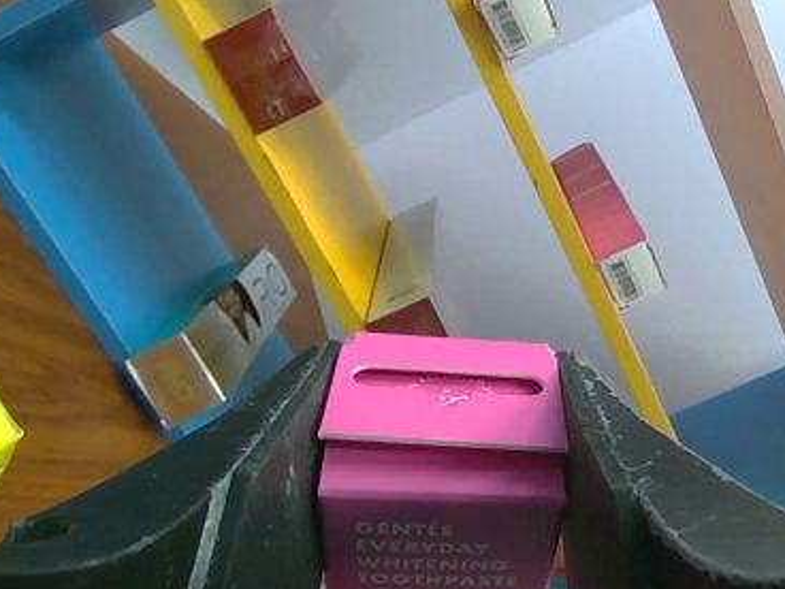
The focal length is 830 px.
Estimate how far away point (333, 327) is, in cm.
85.6
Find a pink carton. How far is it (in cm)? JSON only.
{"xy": [444, 427], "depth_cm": 12.6}
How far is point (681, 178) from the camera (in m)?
0.87
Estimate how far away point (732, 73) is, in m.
0.48
